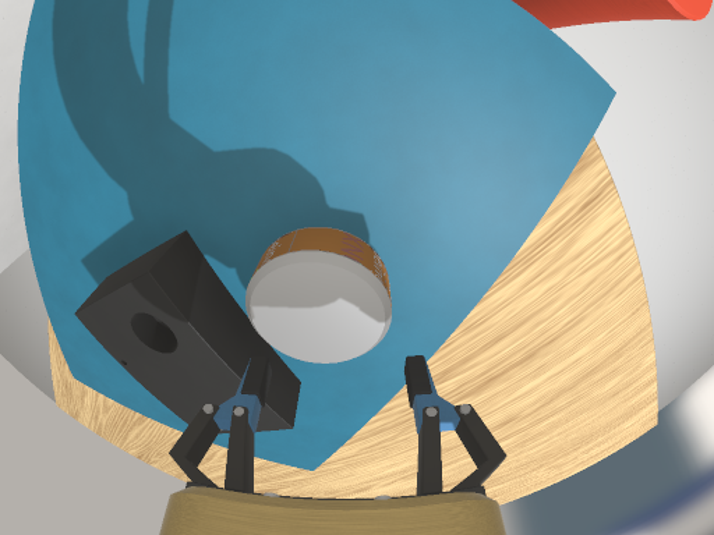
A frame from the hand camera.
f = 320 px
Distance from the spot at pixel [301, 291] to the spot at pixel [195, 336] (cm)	7.3
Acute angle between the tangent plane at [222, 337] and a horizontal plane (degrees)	90
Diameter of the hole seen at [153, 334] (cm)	3.6
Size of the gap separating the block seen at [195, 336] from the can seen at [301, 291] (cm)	2.4
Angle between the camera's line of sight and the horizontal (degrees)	56
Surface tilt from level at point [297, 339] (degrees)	0
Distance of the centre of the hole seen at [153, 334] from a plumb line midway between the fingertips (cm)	12.0
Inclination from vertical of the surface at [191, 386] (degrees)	90
